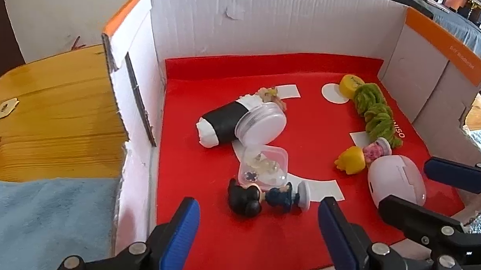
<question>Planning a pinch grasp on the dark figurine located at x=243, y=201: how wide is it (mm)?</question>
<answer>The width of the dark figurine located at x=243, y=201 is 21mm.</answer>
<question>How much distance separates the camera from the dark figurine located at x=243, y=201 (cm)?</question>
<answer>Measured from the camera, the dark figurine located at x=243, y=201 is 14.8cm away.</answer>
